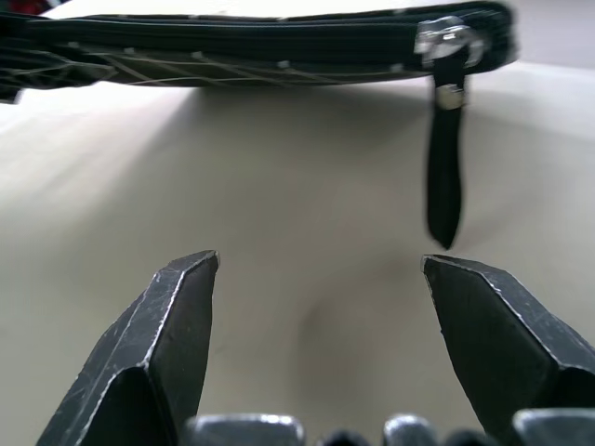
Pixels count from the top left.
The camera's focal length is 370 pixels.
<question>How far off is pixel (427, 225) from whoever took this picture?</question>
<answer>Its depth is about 12.5 cm.</answer>
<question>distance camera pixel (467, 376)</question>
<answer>Its depth is about 8.0 cm.</answer>
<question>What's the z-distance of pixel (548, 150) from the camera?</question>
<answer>Pixel (548, 150) sits about 14.7 cm away.</answer>
